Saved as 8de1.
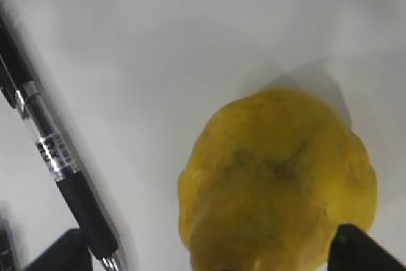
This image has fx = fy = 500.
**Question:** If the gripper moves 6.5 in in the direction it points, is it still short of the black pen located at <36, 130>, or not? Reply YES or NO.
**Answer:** NO.

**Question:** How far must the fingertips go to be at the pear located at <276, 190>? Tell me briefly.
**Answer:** About 1.4 in from the pear located at <276, 190>.

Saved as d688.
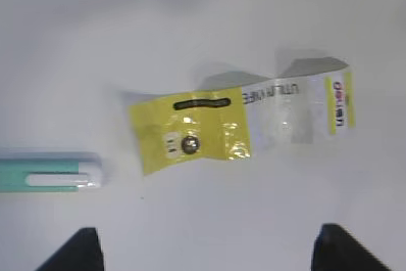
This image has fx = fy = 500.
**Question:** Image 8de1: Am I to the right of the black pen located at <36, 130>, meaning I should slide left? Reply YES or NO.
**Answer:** YES.

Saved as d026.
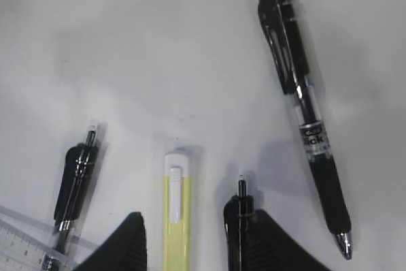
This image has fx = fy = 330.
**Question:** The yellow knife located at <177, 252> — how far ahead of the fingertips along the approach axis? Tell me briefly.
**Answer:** Approximately 1.7 in.

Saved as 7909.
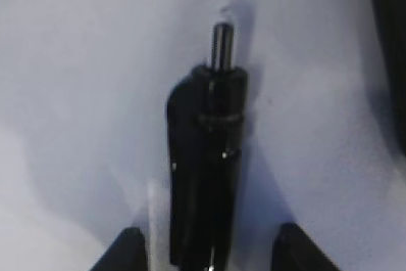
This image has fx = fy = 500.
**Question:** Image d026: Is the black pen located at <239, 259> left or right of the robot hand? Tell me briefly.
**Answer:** Right, judging by the image.

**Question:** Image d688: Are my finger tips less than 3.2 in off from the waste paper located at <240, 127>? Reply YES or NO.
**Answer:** NO.

